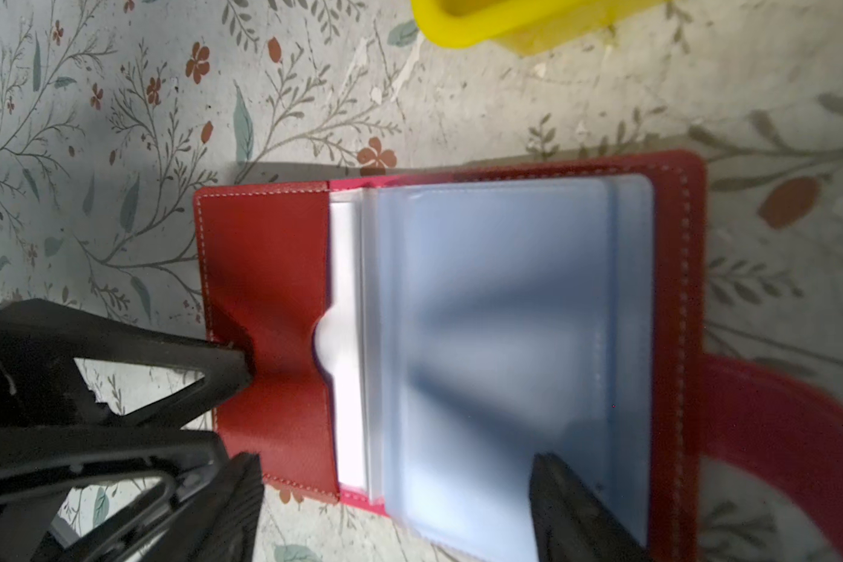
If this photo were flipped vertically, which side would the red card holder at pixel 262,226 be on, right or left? Left.
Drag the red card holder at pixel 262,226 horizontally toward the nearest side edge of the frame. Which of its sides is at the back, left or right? Right.
